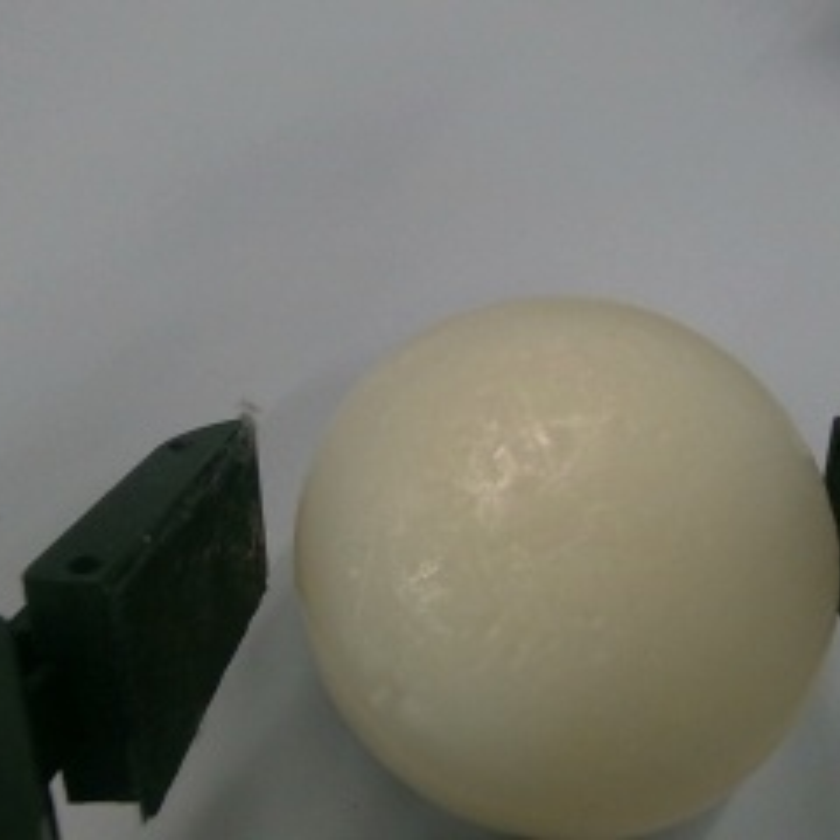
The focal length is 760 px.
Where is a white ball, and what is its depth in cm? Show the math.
Pixel: (568, 540)
Edge pixels: (299, 567), (838, 567)
Span in pixels = 838 − 299 = 539 px
Physical span ≈ 5.9 cm
Distance = focal length × physical span / span in pixels = 760 × 5.9 / 539 = 8.3 cm
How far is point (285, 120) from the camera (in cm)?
15.6
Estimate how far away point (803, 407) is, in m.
0.130
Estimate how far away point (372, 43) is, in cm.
16.6
